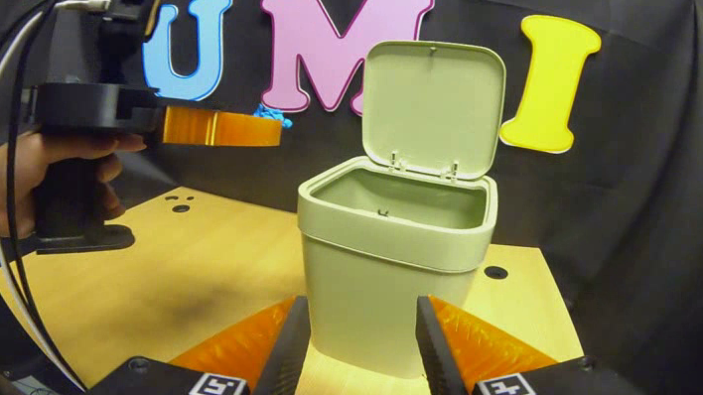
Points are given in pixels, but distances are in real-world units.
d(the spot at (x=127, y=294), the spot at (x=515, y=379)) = 23.1 inches.
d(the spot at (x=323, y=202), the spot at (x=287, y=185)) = 19.2 inches.
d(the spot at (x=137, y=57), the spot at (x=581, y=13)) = 41.0 inches.
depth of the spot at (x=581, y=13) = 14.6 inches.
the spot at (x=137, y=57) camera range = 24.8 inches.
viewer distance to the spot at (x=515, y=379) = 2.7 inches.
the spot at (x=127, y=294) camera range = 17.1 inches.
